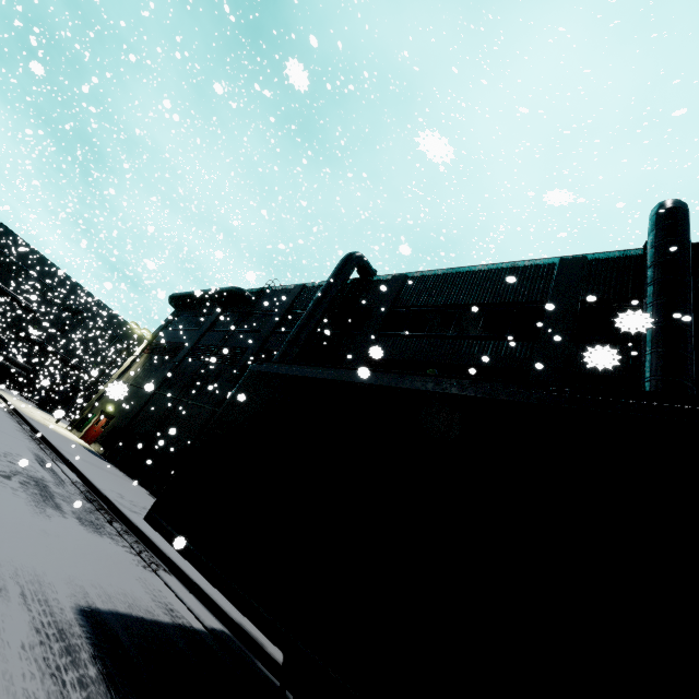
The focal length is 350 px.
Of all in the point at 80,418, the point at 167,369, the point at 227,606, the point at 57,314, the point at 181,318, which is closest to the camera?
the point at 227,606

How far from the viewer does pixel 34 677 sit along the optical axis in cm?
304

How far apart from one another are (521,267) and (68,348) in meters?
56.1

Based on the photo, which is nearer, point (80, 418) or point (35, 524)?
point (35, 524)

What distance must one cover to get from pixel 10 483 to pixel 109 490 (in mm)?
4325

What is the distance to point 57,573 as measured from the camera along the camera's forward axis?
505 cm

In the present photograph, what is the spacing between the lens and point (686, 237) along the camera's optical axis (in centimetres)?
1028

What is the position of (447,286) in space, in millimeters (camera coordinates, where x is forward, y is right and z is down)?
(16766, 4689, -3013)

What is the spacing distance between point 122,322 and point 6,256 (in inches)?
576

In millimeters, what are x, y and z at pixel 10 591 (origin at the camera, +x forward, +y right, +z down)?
(4051, -3931, 2804)

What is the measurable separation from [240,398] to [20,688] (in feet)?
10.7

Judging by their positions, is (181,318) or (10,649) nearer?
(10,649)

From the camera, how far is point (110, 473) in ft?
53.7

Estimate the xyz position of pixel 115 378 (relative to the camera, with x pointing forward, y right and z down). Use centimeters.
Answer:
(2947, -1975, 244)

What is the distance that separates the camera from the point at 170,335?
30.2m

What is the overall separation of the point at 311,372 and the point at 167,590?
5.50 m

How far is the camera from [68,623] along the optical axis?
4.07 m

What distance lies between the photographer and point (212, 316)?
91.9 feet

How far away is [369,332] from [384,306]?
1780 millimetres

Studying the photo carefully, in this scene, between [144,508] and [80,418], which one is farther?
[80,418]

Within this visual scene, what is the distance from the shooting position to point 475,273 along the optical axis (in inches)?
645

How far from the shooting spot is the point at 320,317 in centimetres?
1784

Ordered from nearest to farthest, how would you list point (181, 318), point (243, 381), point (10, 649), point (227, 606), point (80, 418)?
point (10, 649) < point (243, 381) < point (227, 606) < point (80, 418) < point (181, 318)
